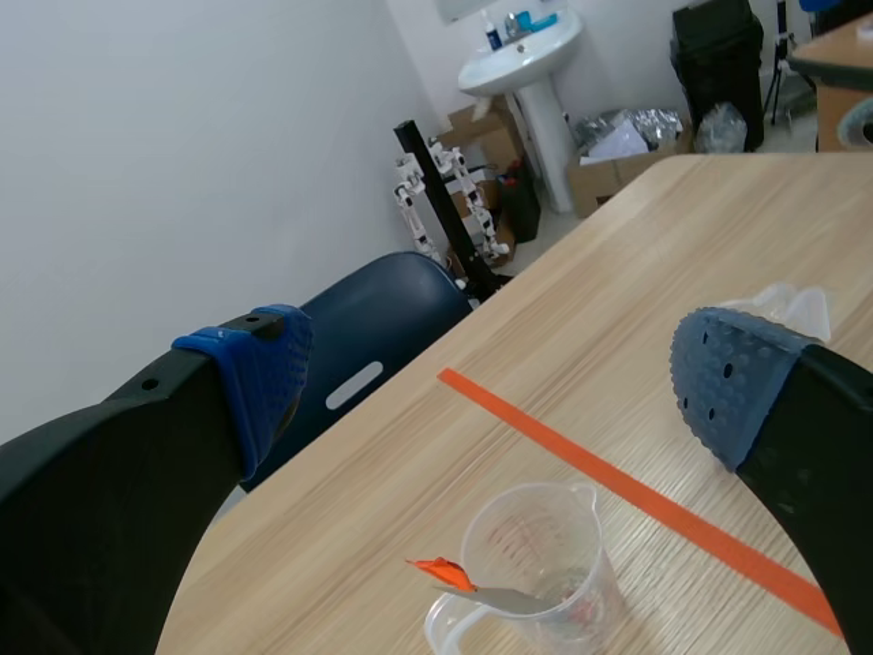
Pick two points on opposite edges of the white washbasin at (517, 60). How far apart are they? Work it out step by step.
True span ≈ 51.0 cm
Edge pixels: (460, 89), (581, 30)
Span in the image = √((581 − 460)² + (89 − 30)²) = 135 px
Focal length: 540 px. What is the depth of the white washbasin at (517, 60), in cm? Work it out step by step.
Depth = focal length × true span ÷ span in the image = 540 × 51.0 ÷ 135 = 204.0 cm
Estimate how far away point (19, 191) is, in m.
0.935
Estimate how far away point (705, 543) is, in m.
0.372
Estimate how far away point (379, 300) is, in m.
0.842
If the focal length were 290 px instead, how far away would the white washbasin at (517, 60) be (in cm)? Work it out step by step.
Depth = focal length × true span ÷ span in the image = 290 × 51.0 ÷ 135 = 109.6 cm
